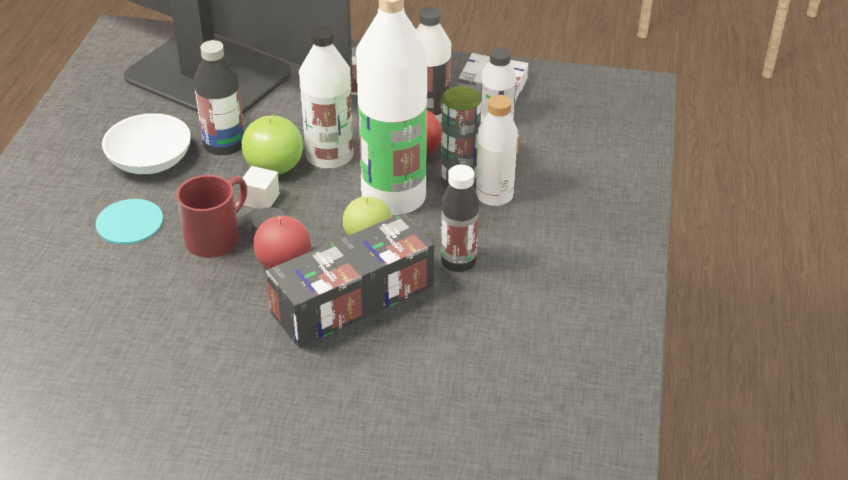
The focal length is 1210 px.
So how far away from us is the surface at [52, 363] in this picture, in feet? Use a full sentence.
=> The camera depth at the surface at [52, 363] is 4.7 ft.
Report the depth value at the box seen at [350, 279]. (Unit: feet) Use a full sentence.
=> The box seen at [350, 279] sits 4.7 ft from the camera.
what depth is the bottle seen at [498, 79] at
(Unit: feet) Use a full sentence.
=> The range from the camera to the bottle seen at [498, 79] is 5.7 ft.
Need depth of the bowl seen at [146, 143] from the camera. (Unit: feet) Use a full sentence.
=> Seen from the camera, the bowl seen at [146, 143] lies at a depth of 5.7 ft.
Estimate depth: the mug seen at [212, 223]. (Unit: feet) Use a full sentence.
=> From the lens, the mug seen at [212, 223] is about 5.0 ft away.
How long would a straight line from the mug seen at [212, 223] to the bowl seen at [146, 143] be, in feet? Reply in plain English.
=> Straight-line distance, the mug seen at [212, 223] to the bowl seen at [146, 143]: 0.9 ft.
